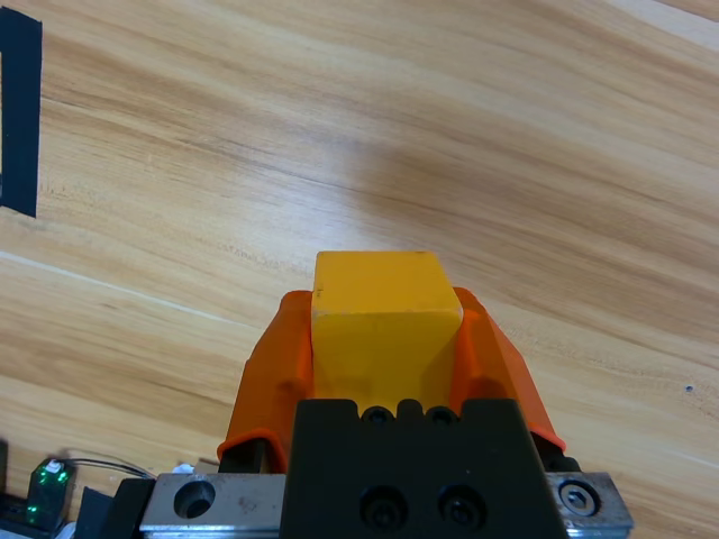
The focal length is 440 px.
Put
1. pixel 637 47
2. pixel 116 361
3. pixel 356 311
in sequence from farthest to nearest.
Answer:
pixel 116 361 > pixel 637 47 > pixel 356 311

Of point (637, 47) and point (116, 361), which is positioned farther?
point (116, 361)

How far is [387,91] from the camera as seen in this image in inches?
8.39

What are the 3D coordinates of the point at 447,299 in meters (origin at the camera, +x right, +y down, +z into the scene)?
(0.024, 0.006, 0.122)

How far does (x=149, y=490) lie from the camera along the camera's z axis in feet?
0.262

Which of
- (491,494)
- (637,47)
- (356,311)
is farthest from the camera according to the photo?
(637,47)

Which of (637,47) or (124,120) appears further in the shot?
(124,120)

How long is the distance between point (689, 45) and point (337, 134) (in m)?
0.166

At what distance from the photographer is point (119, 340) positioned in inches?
10.89

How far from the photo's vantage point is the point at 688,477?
28.9 centimetres

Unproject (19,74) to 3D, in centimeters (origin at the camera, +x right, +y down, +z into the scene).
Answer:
(-17.3, -10.4, 22.1)

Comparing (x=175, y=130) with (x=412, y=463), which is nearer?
(x=412, y=463)

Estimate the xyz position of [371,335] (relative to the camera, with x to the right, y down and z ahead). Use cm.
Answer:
(0.3, 1.5, 11.9)

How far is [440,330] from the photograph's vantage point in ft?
0.393

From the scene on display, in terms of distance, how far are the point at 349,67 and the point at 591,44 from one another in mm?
112

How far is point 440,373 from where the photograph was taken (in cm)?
12.6

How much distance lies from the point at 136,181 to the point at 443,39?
174 mm

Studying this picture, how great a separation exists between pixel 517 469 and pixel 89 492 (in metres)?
0.368

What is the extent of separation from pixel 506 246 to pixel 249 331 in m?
0.157

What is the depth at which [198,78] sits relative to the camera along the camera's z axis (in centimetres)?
21.7

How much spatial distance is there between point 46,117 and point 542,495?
278 mm

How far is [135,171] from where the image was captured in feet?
0.774

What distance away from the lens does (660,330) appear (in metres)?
0.251
